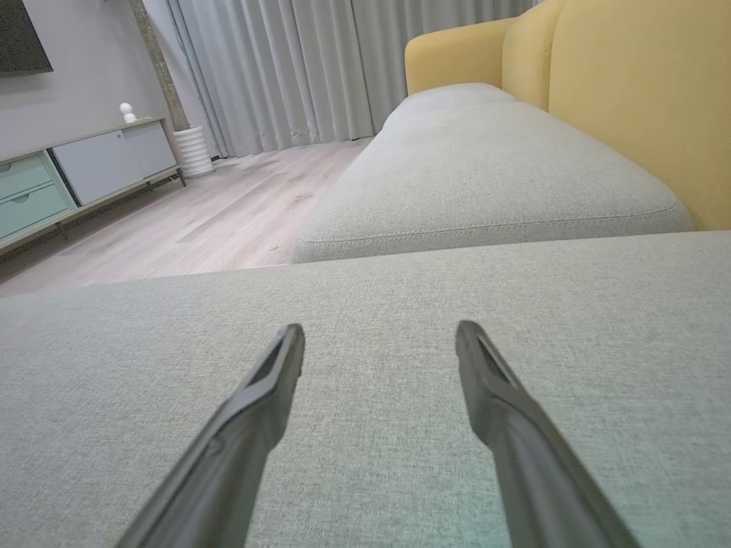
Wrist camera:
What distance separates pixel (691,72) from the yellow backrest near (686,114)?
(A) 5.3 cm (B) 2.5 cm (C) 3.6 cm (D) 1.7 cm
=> A
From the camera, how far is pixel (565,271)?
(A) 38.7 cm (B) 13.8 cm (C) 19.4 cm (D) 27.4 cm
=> D
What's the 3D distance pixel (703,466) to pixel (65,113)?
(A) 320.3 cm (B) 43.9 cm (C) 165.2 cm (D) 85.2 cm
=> A
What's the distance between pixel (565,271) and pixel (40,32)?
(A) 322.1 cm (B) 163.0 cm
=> A
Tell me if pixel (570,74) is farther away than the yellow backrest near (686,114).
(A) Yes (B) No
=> A
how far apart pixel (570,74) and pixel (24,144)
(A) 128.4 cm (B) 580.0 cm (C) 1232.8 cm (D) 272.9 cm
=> D
